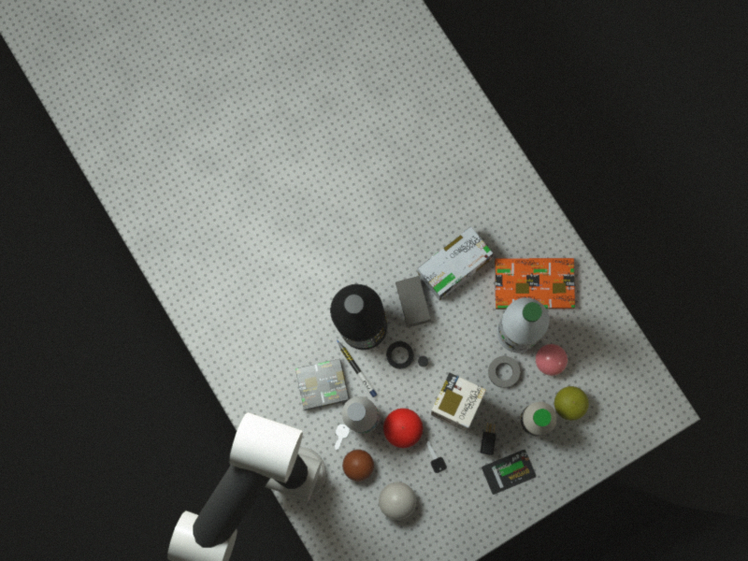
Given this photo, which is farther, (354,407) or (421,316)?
(421,316)

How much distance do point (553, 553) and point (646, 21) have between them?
1.371m

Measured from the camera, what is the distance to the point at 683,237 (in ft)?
9.860

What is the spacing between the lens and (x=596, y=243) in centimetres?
301.2

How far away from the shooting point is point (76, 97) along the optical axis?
2.291m

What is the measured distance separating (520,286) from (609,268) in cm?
88.3

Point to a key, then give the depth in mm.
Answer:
(437, 461), 2156 mm

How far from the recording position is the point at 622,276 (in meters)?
2.997

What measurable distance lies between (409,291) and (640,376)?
447mm

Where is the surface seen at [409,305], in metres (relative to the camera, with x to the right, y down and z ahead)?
(0.065, 0.045, 2.163)

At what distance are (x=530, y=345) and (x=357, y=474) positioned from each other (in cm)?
38.0

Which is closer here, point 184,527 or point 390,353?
point 184,527

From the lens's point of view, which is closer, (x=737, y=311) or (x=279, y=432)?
(x=279, y=432)

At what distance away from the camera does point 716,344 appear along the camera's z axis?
9.718ft

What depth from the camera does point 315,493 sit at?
2.129 meters

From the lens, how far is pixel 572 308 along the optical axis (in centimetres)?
217.6

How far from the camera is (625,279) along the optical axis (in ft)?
9.829

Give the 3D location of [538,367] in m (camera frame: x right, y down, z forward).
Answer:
(0.294, 0.157, 2.149)
